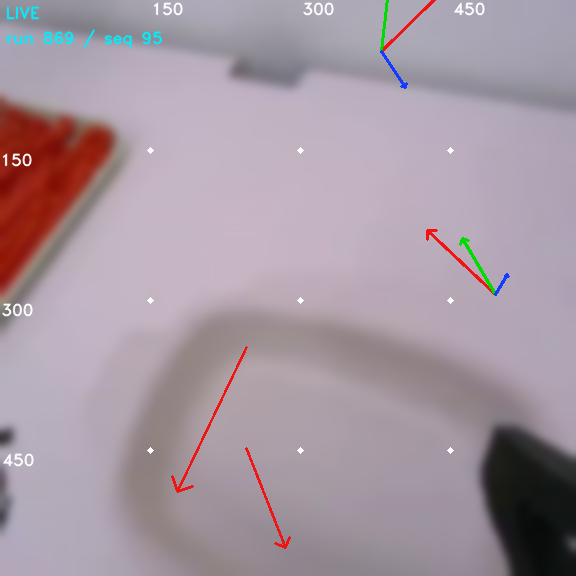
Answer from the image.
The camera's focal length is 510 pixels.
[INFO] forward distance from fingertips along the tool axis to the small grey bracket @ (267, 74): 17.0 inches
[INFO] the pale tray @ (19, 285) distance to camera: 12.8 inches
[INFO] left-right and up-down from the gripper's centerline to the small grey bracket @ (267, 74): right: 0.7 inches / up: 1.3 inches
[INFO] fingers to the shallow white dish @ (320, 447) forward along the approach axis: 4.9 inches
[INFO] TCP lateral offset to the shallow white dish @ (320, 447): right: 1.5 inches
